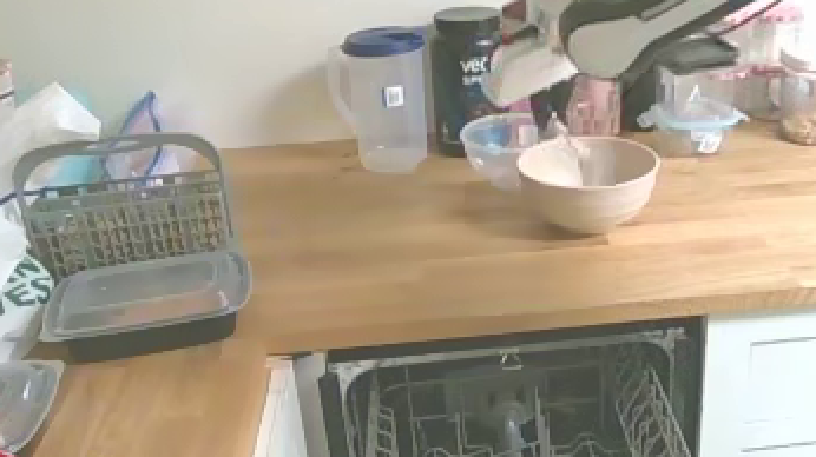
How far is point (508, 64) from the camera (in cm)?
103.7
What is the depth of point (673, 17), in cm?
84.9
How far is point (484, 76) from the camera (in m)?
1.072
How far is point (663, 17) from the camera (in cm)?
85.2
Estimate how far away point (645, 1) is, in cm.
85.4
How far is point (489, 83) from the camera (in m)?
1.068
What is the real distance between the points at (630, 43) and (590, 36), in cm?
4.0
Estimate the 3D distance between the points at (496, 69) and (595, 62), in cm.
16.9
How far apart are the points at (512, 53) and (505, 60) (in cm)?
1.2
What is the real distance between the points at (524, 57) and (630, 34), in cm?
19.2
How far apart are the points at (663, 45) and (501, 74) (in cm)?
22.6
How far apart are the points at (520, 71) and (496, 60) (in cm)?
3.7
